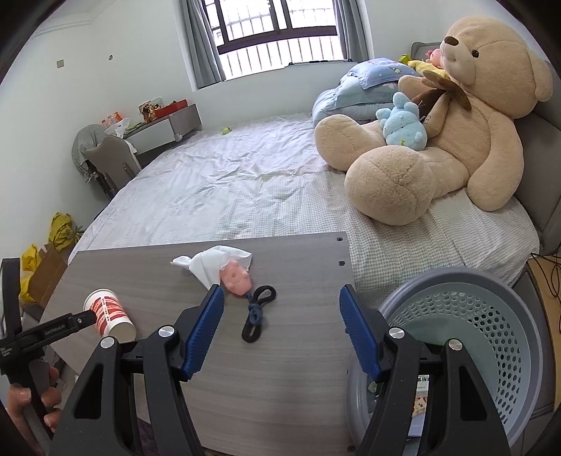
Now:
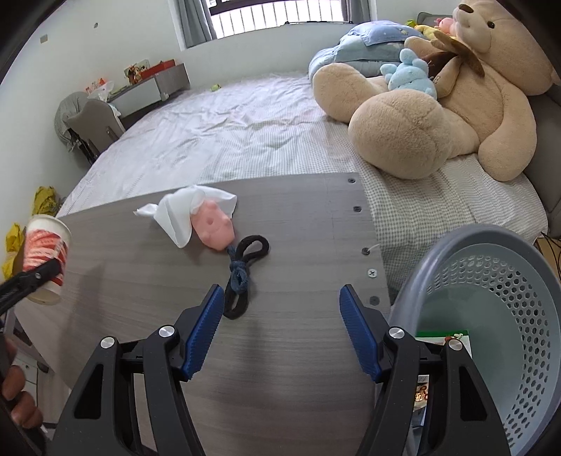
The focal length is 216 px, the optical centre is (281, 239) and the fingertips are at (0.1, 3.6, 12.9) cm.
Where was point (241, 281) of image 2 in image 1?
[257, 317]
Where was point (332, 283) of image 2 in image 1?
[324, 319]
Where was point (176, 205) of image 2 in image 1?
[209, 262]
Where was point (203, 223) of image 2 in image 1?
[228, 276]
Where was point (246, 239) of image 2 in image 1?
[259, 288]
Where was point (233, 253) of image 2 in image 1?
[250, 298]
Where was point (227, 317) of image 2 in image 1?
[245, 340]
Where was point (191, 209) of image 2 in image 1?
[220, 266]
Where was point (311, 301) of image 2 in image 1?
[306, 330]
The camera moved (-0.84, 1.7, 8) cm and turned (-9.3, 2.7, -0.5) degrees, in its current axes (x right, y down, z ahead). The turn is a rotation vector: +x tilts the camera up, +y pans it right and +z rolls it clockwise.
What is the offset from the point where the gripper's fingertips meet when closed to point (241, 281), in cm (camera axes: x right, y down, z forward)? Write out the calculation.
In image 1: (257, 317)
Lens distortion: small
Without the rotation = (257, 317) rotated by (9.3, -2.7, 0.5) degrees = (247, 279)
Shift in x = 247 - 241 = 6 px, too small to triangulate
Depth by eye ≈ 16.5 cm
Right of the camera = (x - centre x) · depth / focal length = (241 - 281) · 16.5 / 216 = -3.1 cm
Down from the camera = (y - centre y) · depth / focal length = (281 - 239) · 16.5 / 216 = 3.2 cm
Offset = (right, down, depth) - fingertips = (-3.1, 3.2, 16.5) - (0.1, 3.6, 12.9) = (-3.2, -0.4, 3.6) cm
Would the fingertips close on that exact spot? no
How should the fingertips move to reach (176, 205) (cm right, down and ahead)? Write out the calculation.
In image 1: (209, 262)
Lens distortion: too large to triangulate
Depth by eye ≈ 17.6 cm
Right of the camera ≈ -9.4 cm
Down from the camera ≈ -3.1 cm
Offset = (right, down, depth) - fingertips = (-9.4, -3.1, 17.6) - (0.1, 3.6, 12.9) = (-9.5, -6.7, 4.7) cm
Would the fingertips close on that exact spot? no
